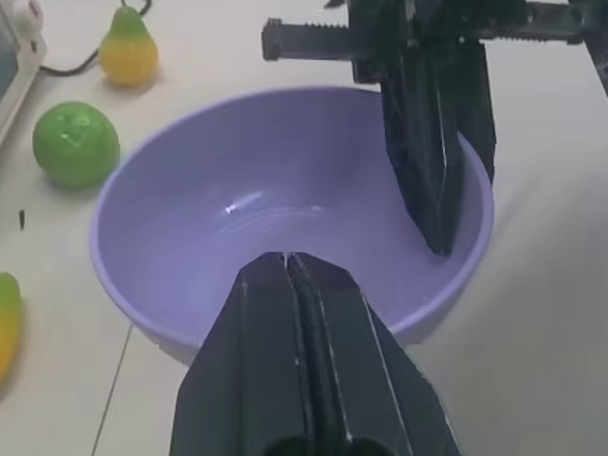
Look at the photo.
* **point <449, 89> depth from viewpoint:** 8.1 inches.
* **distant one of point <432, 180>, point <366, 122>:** Point <366, 122>.
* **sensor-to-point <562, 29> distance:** 8.3 inches.
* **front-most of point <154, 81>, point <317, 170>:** Point <317, 170>.
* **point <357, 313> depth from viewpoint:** 2.8 inches.
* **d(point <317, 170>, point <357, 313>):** 6.8 inches.
